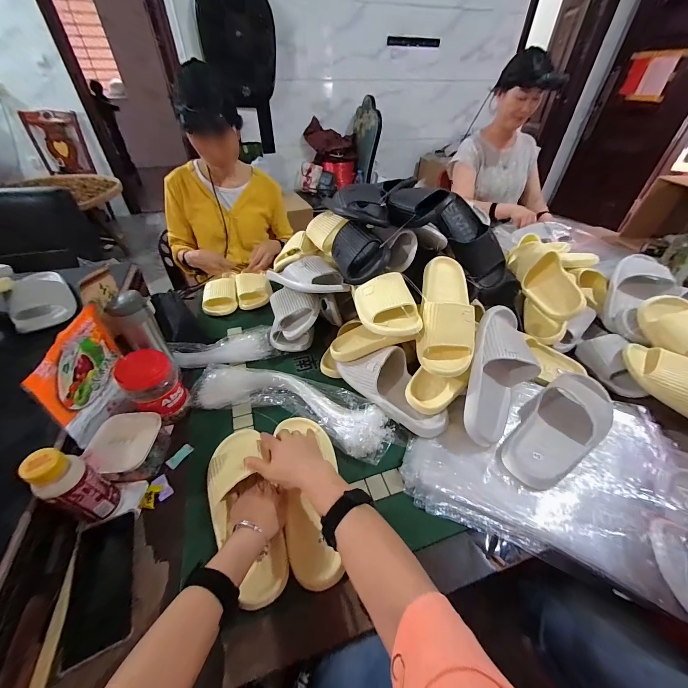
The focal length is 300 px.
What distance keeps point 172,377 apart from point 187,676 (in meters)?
0.43

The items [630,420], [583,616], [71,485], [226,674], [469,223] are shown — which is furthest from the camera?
[469,223]

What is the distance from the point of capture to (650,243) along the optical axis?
110.9cm

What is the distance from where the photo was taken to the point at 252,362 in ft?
2.42

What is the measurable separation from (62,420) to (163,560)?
259mm

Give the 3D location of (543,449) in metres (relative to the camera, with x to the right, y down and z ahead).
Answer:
(0.336, 0.178, 0.502)

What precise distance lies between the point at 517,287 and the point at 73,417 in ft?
3.10

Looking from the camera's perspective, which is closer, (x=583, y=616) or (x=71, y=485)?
(x=71, y=485)

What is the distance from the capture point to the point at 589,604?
1.445ft

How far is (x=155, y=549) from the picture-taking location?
449 mm

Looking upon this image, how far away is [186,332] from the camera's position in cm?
79.5

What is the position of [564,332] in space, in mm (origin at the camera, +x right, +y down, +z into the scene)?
(515, -28, 695)

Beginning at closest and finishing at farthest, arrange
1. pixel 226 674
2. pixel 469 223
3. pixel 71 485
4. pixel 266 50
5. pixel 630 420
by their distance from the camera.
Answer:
1. pixel 226 674
2. pixel 71 485
3. pixel 630 420
4. pixel 469 223
5. pixel 266 50

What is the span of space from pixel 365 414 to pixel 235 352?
37.8 cm

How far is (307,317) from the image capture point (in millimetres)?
689

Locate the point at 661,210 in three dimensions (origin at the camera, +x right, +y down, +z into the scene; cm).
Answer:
(114.8, -48.4, 108.0)

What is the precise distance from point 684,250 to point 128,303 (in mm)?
1443

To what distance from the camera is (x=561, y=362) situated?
0.66 m

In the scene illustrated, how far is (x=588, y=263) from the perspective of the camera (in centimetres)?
79.3

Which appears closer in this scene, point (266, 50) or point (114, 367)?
point (114, 367)

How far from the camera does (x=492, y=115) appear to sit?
1.27 metres

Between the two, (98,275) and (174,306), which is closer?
(98,275)

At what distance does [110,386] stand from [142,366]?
8.6 cm
